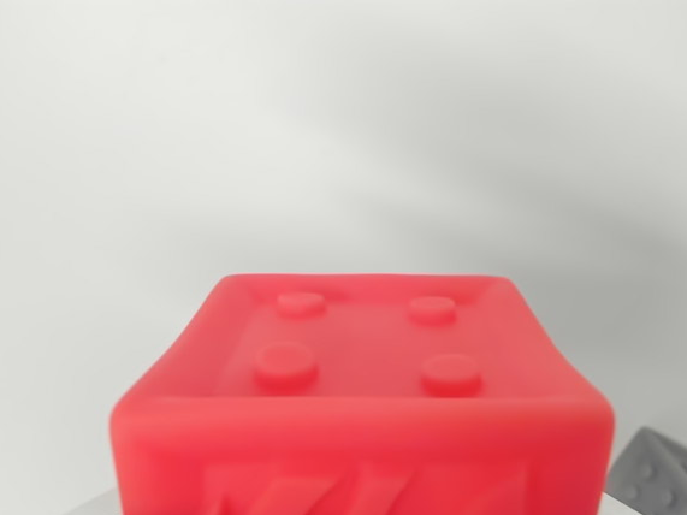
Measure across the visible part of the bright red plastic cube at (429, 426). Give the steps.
Real size ≈ 5.6 cm
Endpoints: (112, 426), (611, 426)
Apparent size = 611 - 112 = 499 px
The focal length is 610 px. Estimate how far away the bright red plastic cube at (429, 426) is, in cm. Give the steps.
Distance = focal length × real size / apparent size = 610 × 5.6 / 499 = 6.8 cm
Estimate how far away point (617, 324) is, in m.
0.27
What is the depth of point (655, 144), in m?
0.25
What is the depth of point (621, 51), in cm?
24.0
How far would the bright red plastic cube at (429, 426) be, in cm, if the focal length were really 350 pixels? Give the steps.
Distance = focal length × real size / apparent size = 350 × 5.6 / 499 = 3.9 cm
